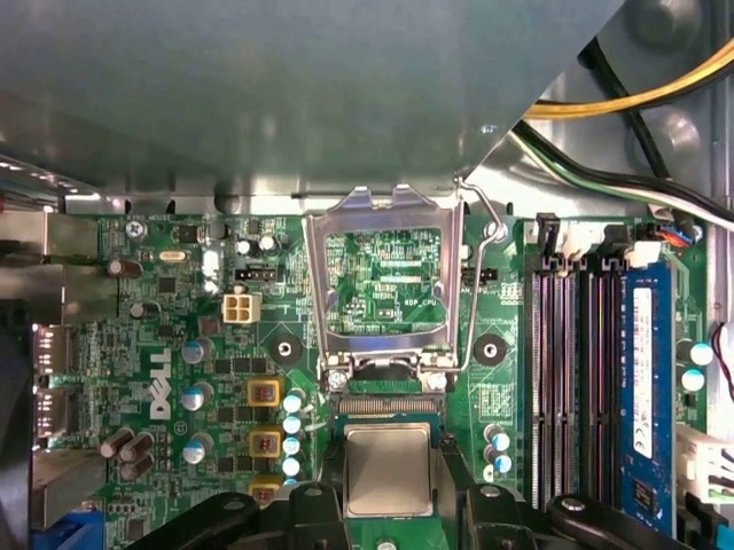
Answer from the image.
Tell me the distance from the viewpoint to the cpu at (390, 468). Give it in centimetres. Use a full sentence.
Looking through the camera, the cpu at (390, 468) is about 15.6 centimetres away.
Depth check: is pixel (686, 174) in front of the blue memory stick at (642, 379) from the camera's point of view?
No
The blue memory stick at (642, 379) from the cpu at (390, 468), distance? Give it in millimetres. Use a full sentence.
The actual distance between the blue memory stick at (642, 379) and the cpu at (390, 468) is close to 88 millimetres.
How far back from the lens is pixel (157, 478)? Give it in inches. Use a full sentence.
Pixel (157, 478) appears at a camera distance of 6.6 inches.
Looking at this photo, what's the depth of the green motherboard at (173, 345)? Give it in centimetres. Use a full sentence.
The distance between the lens and the green motherboard at (173, 345) is 16.8 centimetres.
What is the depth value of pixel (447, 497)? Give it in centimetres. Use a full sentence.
Along the camera's viewing axis, pixel (447, 497) is 12.8 centimetres out.
